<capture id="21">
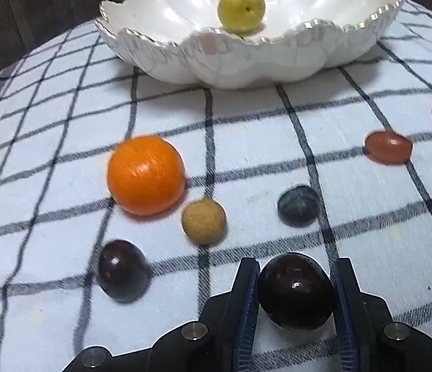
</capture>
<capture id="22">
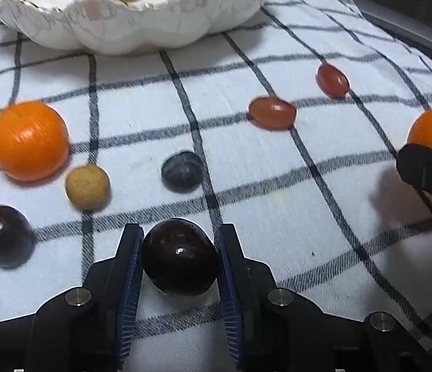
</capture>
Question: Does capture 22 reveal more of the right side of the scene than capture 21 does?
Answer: yes

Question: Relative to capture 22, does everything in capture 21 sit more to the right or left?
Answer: right

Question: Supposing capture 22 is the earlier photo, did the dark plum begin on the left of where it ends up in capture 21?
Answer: yes

